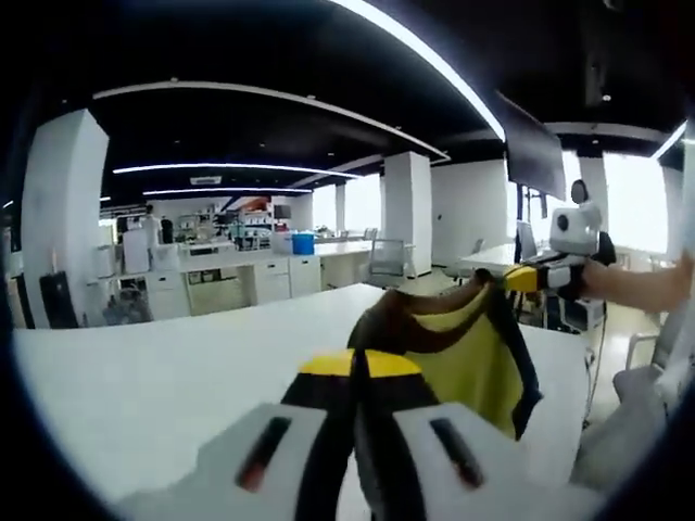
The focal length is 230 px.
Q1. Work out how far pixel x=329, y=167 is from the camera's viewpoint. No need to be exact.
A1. Its depth is about 5.6 metres.

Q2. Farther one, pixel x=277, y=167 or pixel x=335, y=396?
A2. It's pixel x=277, y=167.

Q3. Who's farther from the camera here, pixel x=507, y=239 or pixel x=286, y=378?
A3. Probably pixel x=507, y=239.

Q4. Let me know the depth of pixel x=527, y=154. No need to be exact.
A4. The depth is 0.6 metres.

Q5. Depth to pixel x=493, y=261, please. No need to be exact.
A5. 2.1 metres or so.

